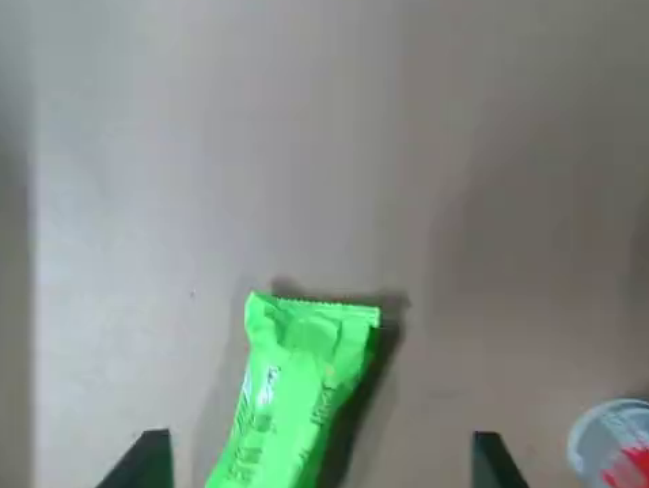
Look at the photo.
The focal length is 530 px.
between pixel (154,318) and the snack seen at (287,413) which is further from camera Pixel (154,318)
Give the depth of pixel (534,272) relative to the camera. 234 mm
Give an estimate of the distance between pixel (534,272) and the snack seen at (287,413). 126 mm
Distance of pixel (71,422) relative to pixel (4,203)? 114 mm
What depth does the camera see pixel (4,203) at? 263 mm
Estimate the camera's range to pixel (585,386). 237 mm
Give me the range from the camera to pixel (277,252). 248 mm
